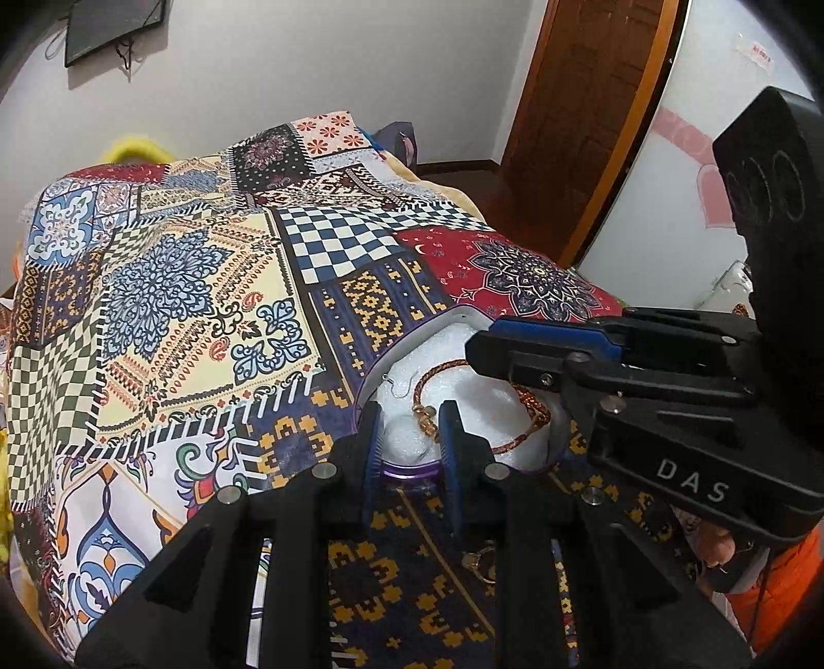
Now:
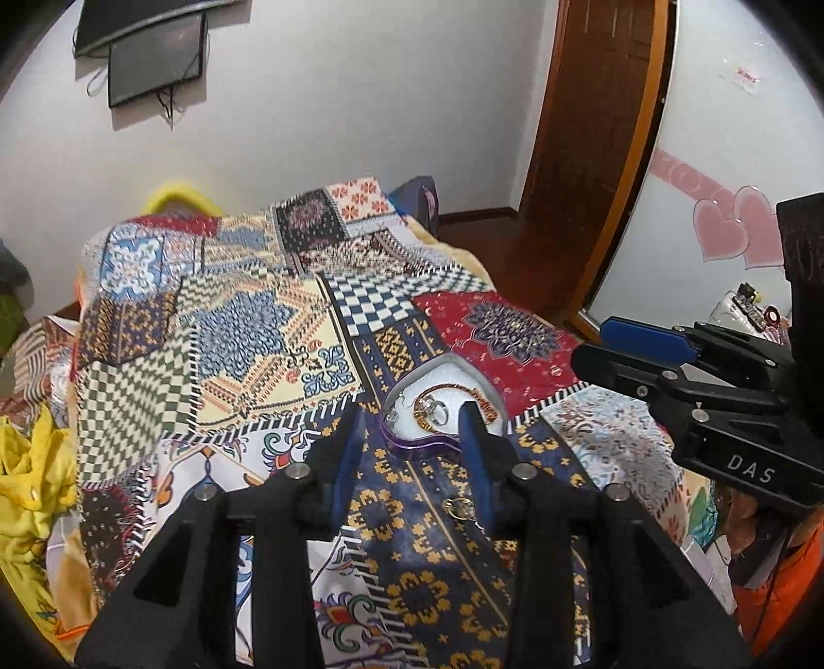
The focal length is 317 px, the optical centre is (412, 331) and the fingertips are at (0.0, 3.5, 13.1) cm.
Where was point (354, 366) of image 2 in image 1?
[309, 330]
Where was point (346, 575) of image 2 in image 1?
out of view
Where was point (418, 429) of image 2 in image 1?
[422, 438]
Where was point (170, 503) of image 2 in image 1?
[68, 555]
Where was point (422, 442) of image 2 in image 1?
[426, 468]
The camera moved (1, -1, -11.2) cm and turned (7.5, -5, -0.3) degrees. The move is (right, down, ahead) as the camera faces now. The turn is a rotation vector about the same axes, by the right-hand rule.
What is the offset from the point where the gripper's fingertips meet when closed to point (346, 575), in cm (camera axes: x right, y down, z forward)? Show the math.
Match in image 1: out of view, so can't triangulate
Estimated depth ≈ 16.1 cm
Right of the camera ≈ -4.4 cm
Down from the camera ≈ 16.2 cm
From the fingertips = (right, down, depth) - fingertips = (-4.4, 16.2, 16.1) - (0.0, 3.5, 13.1) = (-4.4, 12.7, 3.0) cm
Between the fingers? no
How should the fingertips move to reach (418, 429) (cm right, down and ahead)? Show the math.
Match in image 1: (422, 438)
Lens distortion: small
Corrected for the turn = (422, 438) rotated by (-7.5, 5, 0.3) degrees = (451, 488)
Parallax in y = 488 - 429 = 59 px
Pixels from centre = 488 - 331 = 157 px
Depth = (focal length * move down - pixels from centre * move ahead) / parallax = (317 * (-1) - 157 * (-11.2)) / 59 = (-317 - (-1758.4)) / 59 = 1441.4 / 59 = 24.4 cm
Right of the camera ≈ 0.5 cm
Down from the camera ≈ 7.8 cm
From the fingertips = (right, down, depth) - fingertips = (0.5, 7.8, 24.4) - (0.0, 3.5, 13.1) = (0.5, 4.3, 11.3) cm
Between the fingers? no
